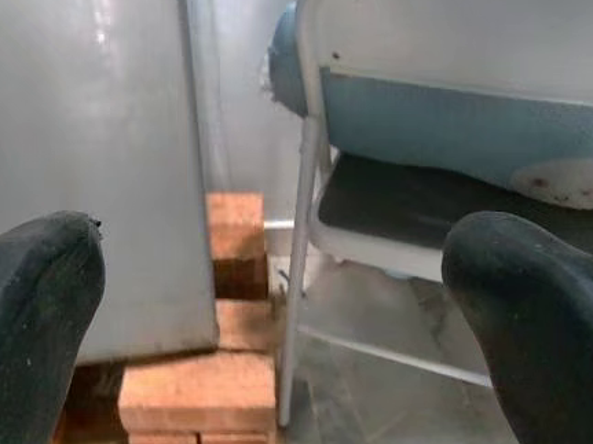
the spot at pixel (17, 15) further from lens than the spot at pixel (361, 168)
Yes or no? no
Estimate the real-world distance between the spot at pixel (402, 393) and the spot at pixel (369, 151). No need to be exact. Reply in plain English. That's roughly 49cm.
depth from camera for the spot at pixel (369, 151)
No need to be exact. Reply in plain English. 73cm.
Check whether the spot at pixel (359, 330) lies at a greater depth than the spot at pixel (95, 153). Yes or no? yes
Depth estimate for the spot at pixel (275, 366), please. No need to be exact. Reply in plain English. Roughly 89cm from the viewpoint.
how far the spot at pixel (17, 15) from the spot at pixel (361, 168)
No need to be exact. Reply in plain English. That's roughly 50cm.
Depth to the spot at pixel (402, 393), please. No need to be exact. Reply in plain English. Roughly 101cm from the viewpoint.
